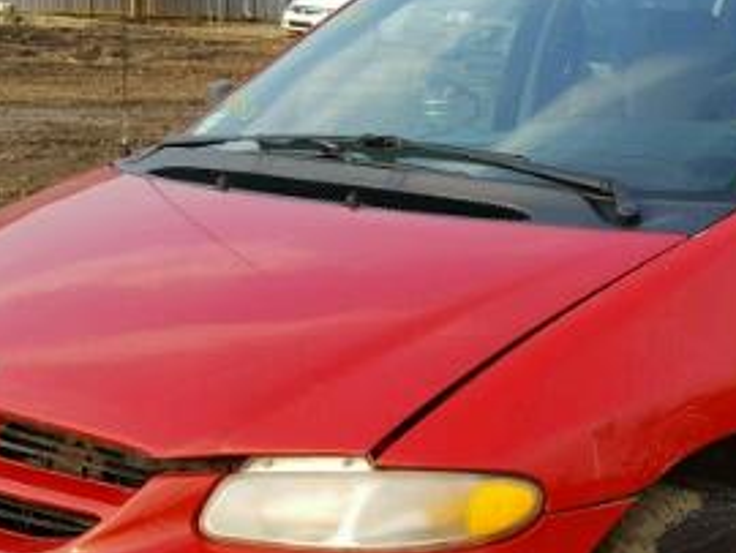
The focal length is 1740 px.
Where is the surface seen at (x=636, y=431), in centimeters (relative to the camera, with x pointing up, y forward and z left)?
(-26, 284, -44)

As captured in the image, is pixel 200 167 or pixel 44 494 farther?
pixel 200 167

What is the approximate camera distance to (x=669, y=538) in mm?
2885

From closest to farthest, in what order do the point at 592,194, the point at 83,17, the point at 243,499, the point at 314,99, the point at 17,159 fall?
the point at 243,499
the point at 592,194
the point at 314,99
the point at 17,159
the point at 83,17

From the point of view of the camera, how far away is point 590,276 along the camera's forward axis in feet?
9.71

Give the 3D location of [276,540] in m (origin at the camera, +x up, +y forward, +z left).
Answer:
(-0.40, 2.65, 0.14)

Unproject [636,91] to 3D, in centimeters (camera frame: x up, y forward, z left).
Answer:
(39, 366, -57)

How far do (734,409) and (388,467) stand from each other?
71 centimetres

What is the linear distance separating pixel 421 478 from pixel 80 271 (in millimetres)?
933

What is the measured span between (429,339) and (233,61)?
22160mm

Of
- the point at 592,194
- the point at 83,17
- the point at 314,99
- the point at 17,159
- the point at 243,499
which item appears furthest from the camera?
the point at 83,17

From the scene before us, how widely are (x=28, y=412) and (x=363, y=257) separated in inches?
25.4

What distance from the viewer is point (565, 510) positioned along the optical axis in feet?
8.97

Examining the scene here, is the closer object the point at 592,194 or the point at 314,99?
the point at 592,194

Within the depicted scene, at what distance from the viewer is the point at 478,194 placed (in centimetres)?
336

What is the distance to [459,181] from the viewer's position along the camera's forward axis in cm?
346

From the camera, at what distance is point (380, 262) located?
3084 millimetres

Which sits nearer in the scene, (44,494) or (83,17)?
(44,494)

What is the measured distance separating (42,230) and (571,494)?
1.38 metres

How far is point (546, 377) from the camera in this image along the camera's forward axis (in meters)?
2.77

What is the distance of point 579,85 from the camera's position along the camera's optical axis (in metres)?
3.75

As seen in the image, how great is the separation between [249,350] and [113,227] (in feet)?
2.45

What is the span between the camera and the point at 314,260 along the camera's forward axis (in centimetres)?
314
